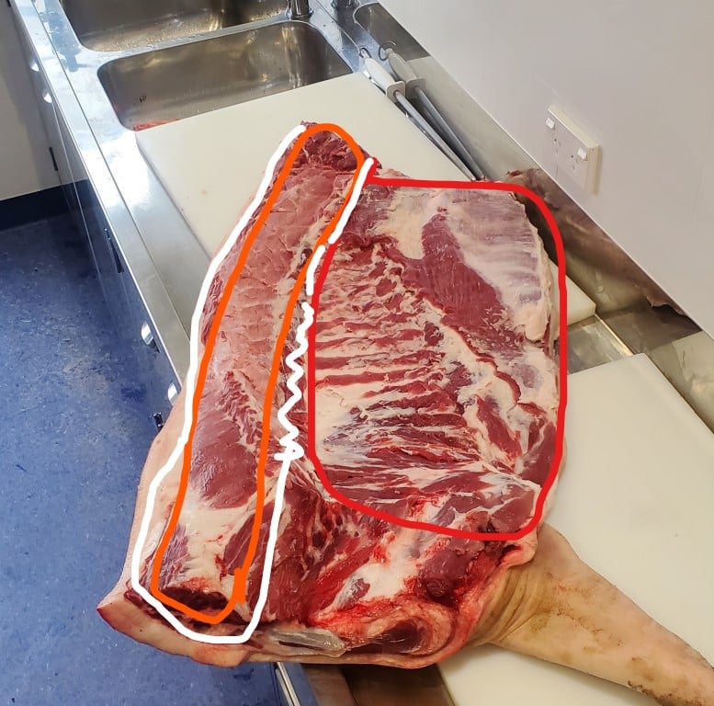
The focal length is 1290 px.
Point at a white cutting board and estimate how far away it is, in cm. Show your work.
Position in the image: (257, 129)
Opposite edges: (140, 147), (592, 301)
Apparent span = sqrt((592 - 140)^2 + (301 - 147)^2) = 478 px
Physical span ≈ 68.2 cm
Distance = focal length * physical span / apparent span = 1290 * 68.2 / 478 = 184.1 cm
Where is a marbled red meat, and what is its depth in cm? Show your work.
Position in the image: (375, 427)
Opposite edges: (265, 658), (463, 191)
Apparent span = sqrt((463 - 265)^2 + (658 - 191)^2) = 507 px
Physical span ≈ 54.5 cm
Distance = focal length * physical span / apparent span = 1290 * 54.5 / 507 = 138.7 cm
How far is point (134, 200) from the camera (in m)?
1.811
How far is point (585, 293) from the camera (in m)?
1.623
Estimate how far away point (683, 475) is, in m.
1.419
